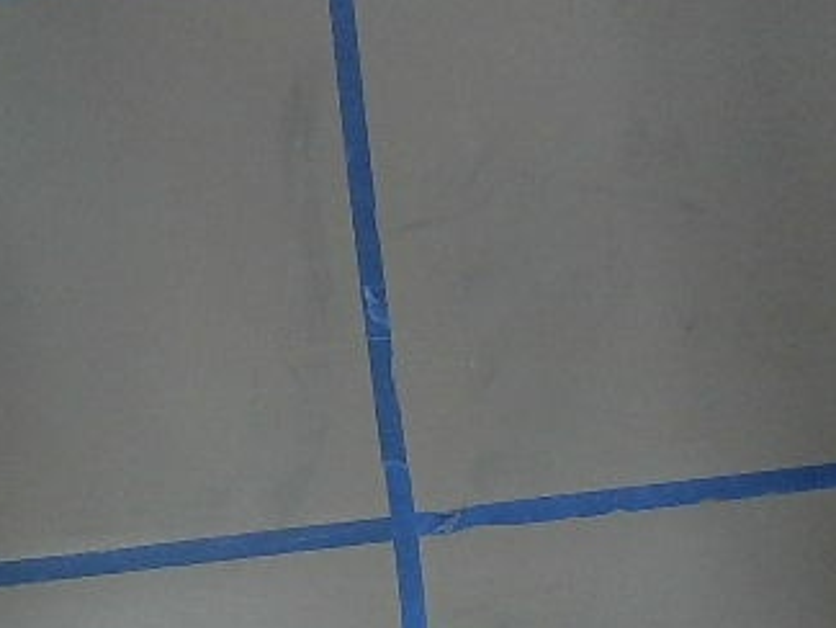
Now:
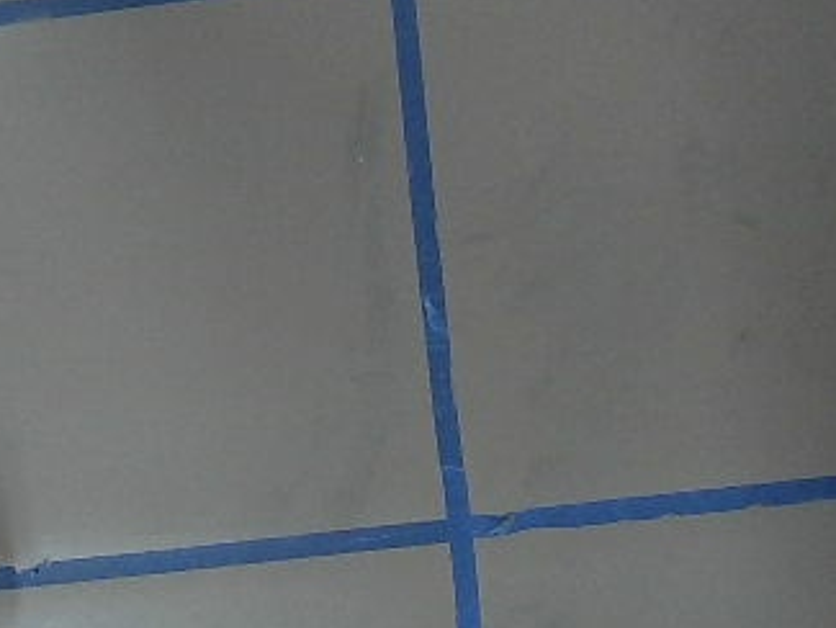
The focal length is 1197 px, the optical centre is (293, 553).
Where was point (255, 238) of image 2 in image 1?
[188, 225]
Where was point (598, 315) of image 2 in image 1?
[543, 304]
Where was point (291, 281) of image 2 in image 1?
[226, 270]
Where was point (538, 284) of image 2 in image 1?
[482, 273]
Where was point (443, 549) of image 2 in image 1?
[386, 548]
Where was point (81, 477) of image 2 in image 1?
[5, 476]
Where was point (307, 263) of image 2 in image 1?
[242, 252]
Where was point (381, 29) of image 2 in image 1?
[317, 12]
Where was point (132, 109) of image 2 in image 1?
[58, 92]
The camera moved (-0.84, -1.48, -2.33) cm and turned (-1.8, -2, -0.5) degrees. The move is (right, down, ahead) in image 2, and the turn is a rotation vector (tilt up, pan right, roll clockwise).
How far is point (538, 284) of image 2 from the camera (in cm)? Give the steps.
Match in image 1: (482, 273)
Lens distortion: small
With the camera's turn undone = (482, 273) rotated by (1.8, 2, 0.5) degrees = (529, 233)
Shift in y = 233 - 284 = -51 px
Pixels from centre = 233 - 553 = -320 px
Depth = (focal length × move down - pixels from centre × move ahead) / shift = (1197 × (-1.48) - (-320) × (-2.33)) / (-51) = (-1771.56 - 745.6) / (-51) = -2517.16 / (-51) = 49.4 cm
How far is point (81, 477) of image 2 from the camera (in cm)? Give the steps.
Match in image 1: (5, 476)
Lens distortion: small
With the camera's turn undone = (5, 476) rotated by (1.8, 2, 0.5) degrees = (49, 437)
Shift in y = 437 - 477 = -40 px
Pixels from centre = 437 - 553 = -116 px
Depth = (focal length × move down - pixels from centre × move ahead) / shift = (1197 × (-1.48) - (-116) × (-2.33)) / (-40) = (-1771.56 - 270.28) / (-40) = -2041.84 / (-40) = 51.0 cm
